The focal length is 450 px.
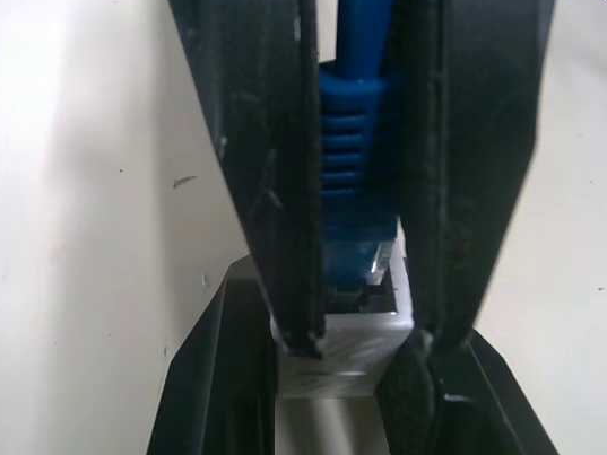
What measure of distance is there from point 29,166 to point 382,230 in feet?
0.359

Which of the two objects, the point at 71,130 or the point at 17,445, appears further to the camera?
the point at 71,130

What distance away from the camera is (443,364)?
0.065 meters

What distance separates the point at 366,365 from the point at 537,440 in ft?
0.089

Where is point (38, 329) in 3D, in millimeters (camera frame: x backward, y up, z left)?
(-96, -23, 59)

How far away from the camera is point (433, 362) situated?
0.065 m

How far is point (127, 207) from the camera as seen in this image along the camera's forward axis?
0.118 m

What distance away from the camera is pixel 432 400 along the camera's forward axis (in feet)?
0.202

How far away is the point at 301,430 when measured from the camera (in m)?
0.089

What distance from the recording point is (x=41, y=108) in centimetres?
13.7

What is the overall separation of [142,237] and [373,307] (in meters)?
0.068

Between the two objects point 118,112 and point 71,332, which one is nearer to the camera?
point 71,332

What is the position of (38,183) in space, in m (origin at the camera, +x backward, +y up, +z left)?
(-0.119, 0.012, 0.073)

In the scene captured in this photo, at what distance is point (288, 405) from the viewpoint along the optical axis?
0.299 ft

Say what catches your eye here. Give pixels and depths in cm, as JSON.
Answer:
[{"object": "white coupler", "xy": [345, 340], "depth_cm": 7.1}]

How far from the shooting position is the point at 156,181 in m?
0.124

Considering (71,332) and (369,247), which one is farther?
(71,332)
